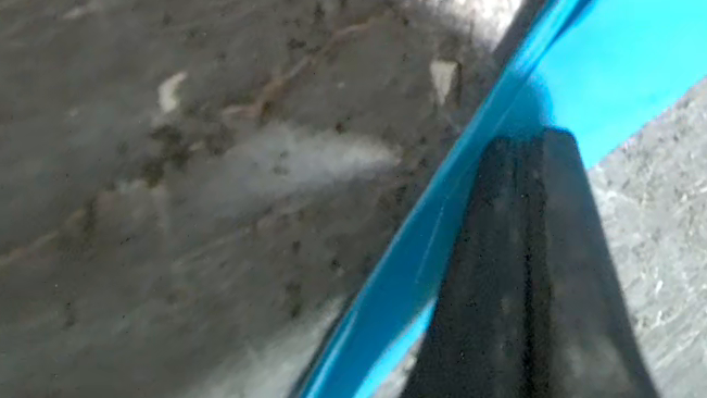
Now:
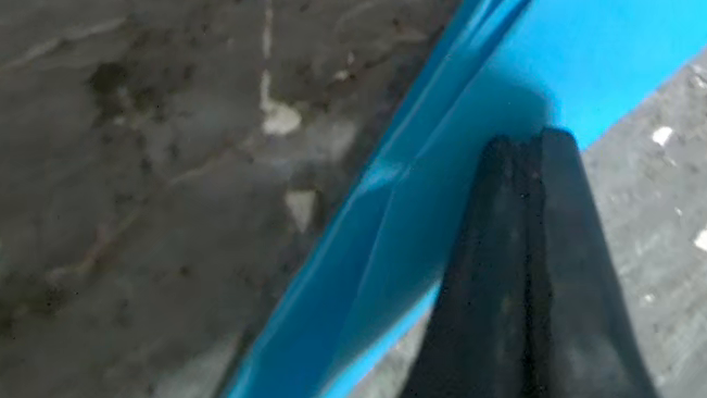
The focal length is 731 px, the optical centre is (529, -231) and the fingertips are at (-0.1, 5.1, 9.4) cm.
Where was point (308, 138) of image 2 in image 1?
[457, 8]
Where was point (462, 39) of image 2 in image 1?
out of view
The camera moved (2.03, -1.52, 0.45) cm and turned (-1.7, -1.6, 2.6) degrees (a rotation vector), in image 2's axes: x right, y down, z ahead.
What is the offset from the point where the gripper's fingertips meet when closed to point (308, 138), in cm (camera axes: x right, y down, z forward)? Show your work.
In image 1: (457, 8)
Lens distortion: small
Without the rotation = (457, 8) rotated by (1.7, 1.6, -2.6) degrees = (488, -14)
Disparity in x = 488 - 308 = 180 px
Pixels from centre = 488 - 529 = -41 px
Depth = (focal length * move right - pixels from centre * move ahead) / disparity = (731 * 2.03 - (-41) * 0.45) / 180 = (1483.93 - (-18.45)) / 180 = 1502.38 / 180 = 8.3 cm
Right of the camera ~ -2.5 cm
Down from the camera ~ 3.9 cm
From the fingertips = (right, down, depth) - fingertips = (-2.5, 3.9, 8.3) - (-0.1, 5.1, 9.4) = (-2.4, -1.2, -1.1) cm
Would closing now pinch that exact spot? maybe
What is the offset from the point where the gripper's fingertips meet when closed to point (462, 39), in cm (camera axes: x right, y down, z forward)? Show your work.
In image 1: out of view, so can't triangulate
Depth ~ 8.7 cm
Right of the camera ~ -0.8 cm
Down from the camera ~ 3.0 cm
From the fingertips = (right, down, depth) - fingertips = (-0.8, 3.0, 8.7) - (-0.1, 5.1, 9.4) = (-0.7, -2.1, -0.7) cm
Would closing now pinch that exact spot? no
